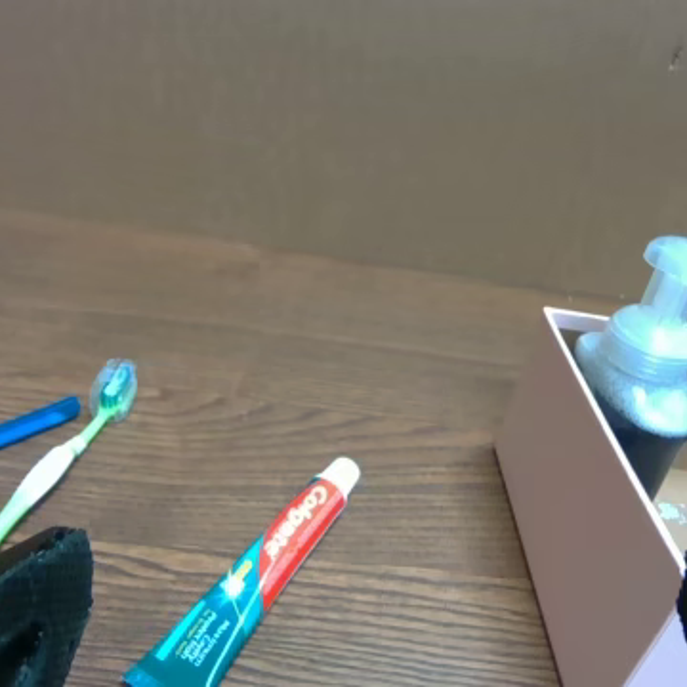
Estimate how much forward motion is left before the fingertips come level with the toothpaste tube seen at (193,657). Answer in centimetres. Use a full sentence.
The forward offset of the toothpaste tube seen at (193,657) from the gripper's fingertips along the gripper's axis is 8.9 cm.

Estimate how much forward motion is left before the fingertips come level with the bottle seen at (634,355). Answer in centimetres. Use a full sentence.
The forward offset of the bottle seen at (634,355) from the gripper's fingertips along the gripper's axis is 17.8 cm.

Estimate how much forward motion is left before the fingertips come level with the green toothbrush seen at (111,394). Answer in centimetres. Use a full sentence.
The forward offset of the green toothbrush seen at (111,394) from the gripper's fingertips along the gripper's axis is 22.9 cm.

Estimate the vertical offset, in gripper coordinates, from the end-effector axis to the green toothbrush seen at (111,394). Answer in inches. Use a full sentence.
The up/down offset of the green toothbrush seen at (111,394) from the tool axis, in gripper coordinates, is 4.1 in down.

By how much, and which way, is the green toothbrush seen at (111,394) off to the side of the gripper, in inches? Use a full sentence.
Compared with the fingertips, the green toothbrush seen at (111,394) sits off to the side by 6.0 in to the left.

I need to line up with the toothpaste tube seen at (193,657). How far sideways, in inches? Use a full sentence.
Lining my fingers up with the toothpaste tube seen at (193,657) takes a sideways move of 2.9 in to the left.

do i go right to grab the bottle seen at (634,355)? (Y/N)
Y

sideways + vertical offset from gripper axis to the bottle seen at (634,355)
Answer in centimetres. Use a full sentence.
In the tool frame, pointing the fingers straight at the bottle seen at (634,355) calls for a shift of 11.3 cm to the right and 5.4 cm down.

